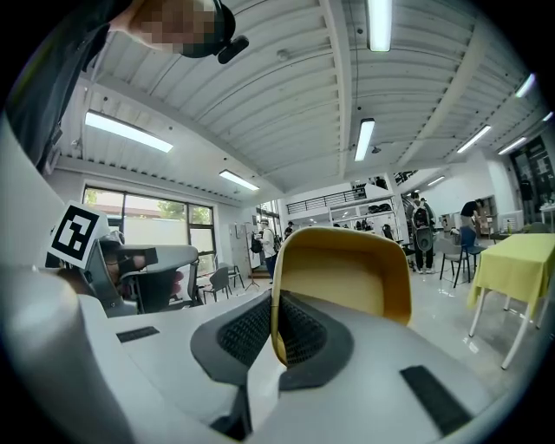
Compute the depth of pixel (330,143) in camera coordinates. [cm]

Roughly 230.0 centimeters

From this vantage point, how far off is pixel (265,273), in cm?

Roughly 417.1 centimeters

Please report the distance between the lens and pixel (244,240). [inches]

Roughly 168.2 inches

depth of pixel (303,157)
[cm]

Roughly 272.6 centimeters

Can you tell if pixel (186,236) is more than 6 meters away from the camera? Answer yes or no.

No

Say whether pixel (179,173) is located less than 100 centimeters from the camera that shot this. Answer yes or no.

No

